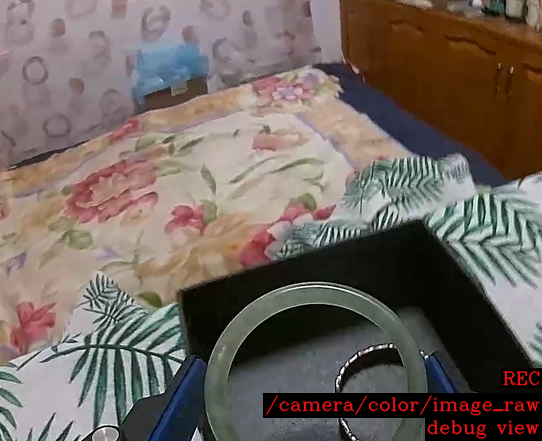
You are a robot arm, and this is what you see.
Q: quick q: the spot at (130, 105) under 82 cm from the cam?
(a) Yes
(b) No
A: b
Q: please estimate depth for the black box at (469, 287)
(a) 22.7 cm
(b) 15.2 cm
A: b
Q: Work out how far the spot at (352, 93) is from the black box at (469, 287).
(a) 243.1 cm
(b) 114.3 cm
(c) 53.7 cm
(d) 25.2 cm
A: b
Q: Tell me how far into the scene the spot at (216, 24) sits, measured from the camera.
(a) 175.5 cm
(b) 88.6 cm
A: a
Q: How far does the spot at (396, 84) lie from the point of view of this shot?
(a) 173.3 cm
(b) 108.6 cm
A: a
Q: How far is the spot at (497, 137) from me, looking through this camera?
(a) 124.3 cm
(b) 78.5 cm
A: a
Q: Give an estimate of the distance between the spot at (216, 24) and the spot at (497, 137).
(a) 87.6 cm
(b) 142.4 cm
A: b
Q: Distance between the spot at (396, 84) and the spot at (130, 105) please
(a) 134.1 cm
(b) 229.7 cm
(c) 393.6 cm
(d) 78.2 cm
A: a
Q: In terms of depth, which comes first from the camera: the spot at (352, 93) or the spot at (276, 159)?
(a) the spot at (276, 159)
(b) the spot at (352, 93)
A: a
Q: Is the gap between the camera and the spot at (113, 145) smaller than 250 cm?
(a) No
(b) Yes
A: b
